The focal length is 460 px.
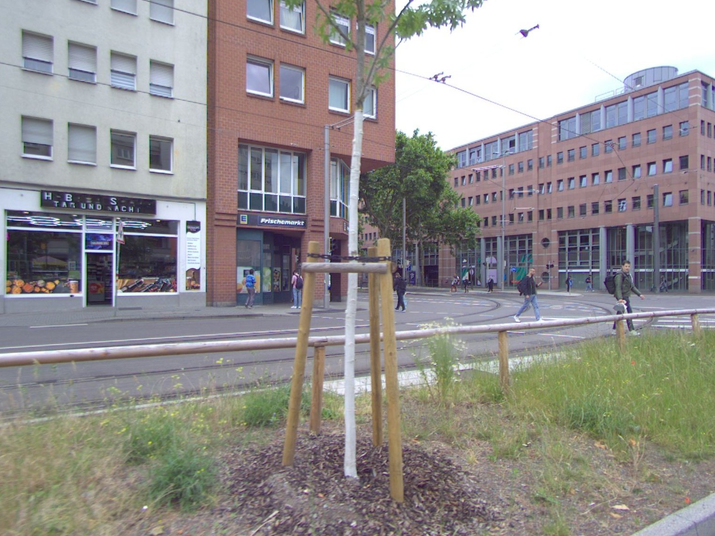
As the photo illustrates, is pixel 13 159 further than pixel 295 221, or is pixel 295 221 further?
pixel 295 221

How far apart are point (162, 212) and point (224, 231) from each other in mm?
2744

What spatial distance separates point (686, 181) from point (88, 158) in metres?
50.8

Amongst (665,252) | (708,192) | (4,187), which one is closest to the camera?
(4,187)

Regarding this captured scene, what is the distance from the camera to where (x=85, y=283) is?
20002 mm

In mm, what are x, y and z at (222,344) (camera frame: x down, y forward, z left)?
(1504, 9268, 2774)

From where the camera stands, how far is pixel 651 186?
47.0m

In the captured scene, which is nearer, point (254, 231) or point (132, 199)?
point (132, 199)

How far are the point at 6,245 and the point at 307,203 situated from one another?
40.3ft

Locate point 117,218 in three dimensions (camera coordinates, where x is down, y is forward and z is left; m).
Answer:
(-1.64, 15.37, 8.27)

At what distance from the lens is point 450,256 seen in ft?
233

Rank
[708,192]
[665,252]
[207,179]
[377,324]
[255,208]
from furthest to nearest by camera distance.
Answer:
[665,252] > [708,192] > [255,208] > [207,179] > [377,324]

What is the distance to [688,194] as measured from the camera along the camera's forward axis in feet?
151

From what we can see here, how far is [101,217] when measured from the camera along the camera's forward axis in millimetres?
17691

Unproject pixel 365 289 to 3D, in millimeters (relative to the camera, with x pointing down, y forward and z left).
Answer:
(152, 3361, -52)

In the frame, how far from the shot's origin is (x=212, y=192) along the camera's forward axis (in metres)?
19.6

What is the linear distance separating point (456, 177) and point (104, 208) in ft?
195

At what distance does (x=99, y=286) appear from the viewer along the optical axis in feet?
66.6

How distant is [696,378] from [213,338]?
8567 millimetres

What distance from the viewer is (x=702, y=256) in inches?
1978

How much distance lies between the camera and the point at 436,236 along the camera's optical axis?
62177mm

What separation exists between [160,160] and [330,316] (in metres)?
12.6

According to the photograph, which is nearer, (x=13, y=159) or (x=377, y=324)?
(x=377, y=324)
